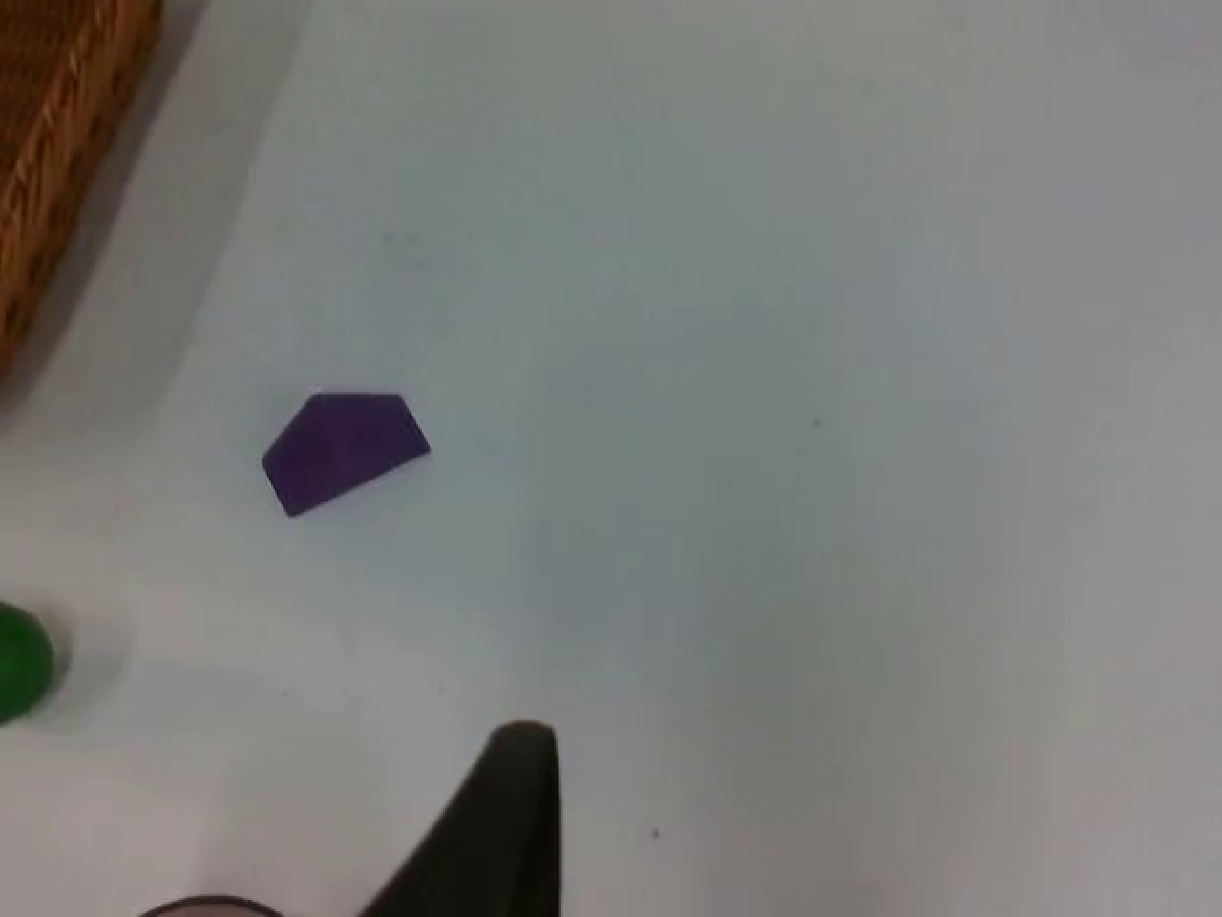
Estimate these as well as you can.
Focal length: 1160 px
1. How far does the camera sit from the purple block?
approximately 0.423 m
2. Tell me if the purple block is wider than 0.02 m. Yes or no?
yes
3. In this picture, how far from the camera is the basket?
approximately 0.443 m
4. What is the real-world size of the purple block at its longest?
approximately 0.059 m
